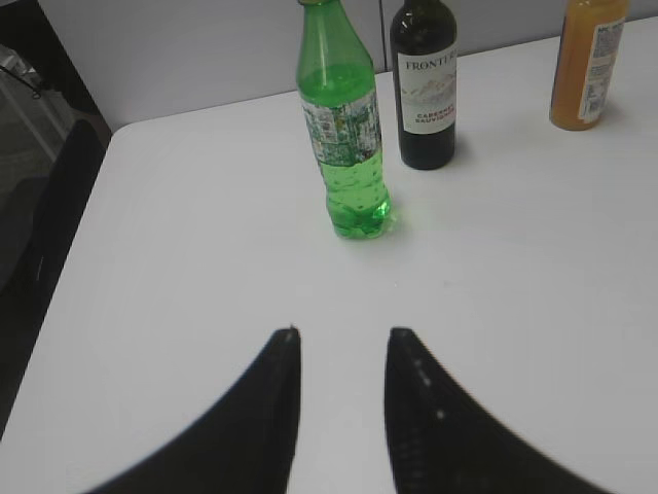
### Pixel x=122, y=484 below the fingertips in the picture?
Yes.

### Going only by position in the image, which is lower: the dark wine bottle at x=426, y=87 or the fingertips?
In the image, the fingertips appear lower than the dark wine bottle at x=426, y=87.

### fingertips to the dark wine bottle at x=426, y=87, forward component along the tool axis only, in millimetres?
The fingertips would draw even with the dark wine bottle at x=426, y=87 after a forward move of 394 millimetres.

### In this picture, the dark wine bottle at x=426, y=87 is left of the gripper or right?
In this image, the dark wine bottle at x=426, y=87 sits on the gripper's right.

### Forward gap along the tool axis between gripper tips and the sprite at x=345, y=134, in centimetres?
The approach-axis offset between the TCP and the sprite at x=345, y=134 is 30.6 centimetres.

